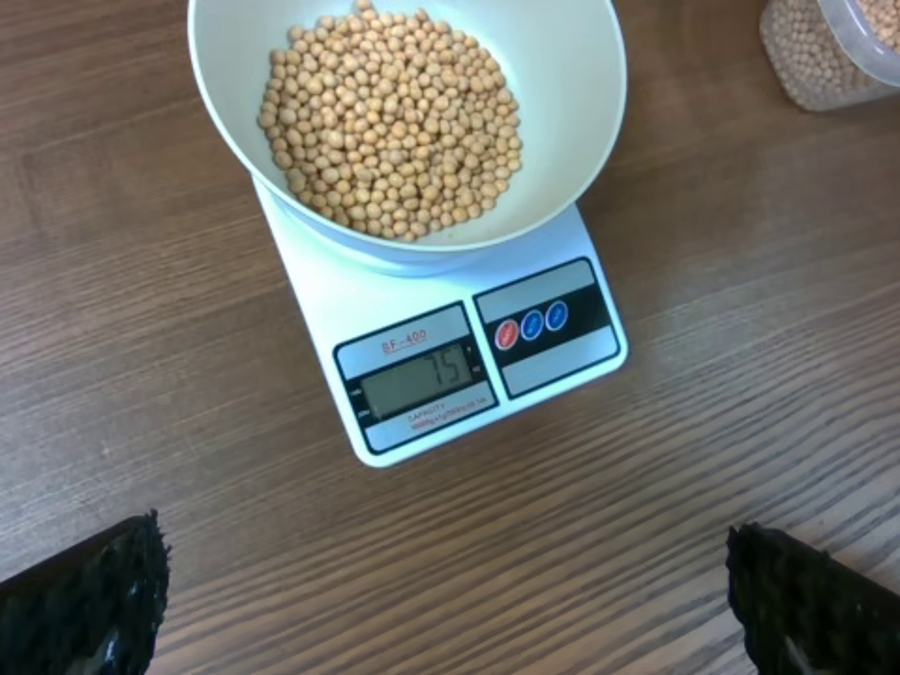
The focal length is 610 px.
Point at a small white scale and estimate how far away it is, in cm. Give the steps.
Pixel: (454, 345)
Edge pixels: (310, 330), (584, 228)
Span in pixels = sqrt((584 - 310)**2 + (330 - 228)**2) = 292 px
Actual span ~ 14.9 cm
Distance = focal length * actual span / span in pixels = 610 * 14.9 / 292 = 31.1 cm
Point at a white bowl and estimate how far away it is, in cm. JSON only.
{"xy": [555, 40], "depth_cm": 27.7}
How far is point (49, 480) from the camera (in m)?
0.269
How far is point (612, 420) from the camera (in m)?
0.330
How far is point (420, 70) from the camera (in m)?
0.286
